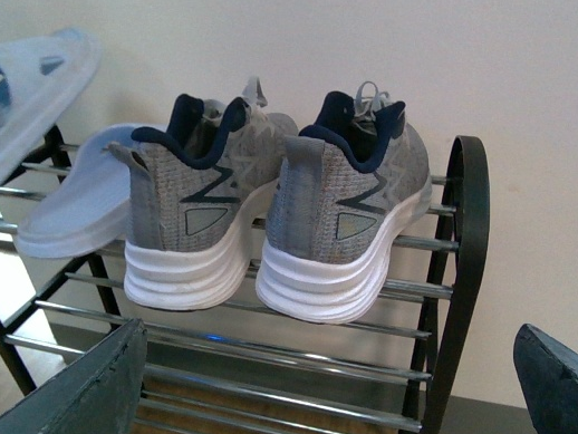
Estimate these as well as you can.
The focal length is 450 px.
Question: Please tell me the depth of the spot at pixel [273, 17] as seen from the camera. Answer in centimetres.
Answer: 49.5

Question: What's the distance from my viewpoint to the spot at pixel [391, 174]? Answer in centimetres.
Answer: 28.1

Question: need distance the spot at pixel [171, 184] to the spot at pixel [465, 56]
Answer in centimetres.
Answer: 35.5

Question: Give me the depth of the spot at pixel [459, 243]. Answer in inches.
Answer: 11.4

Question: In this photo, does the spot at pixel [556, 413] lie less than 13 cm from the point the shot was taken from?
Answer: yes

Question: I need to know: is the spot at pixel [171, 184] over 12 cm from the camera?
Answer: yes

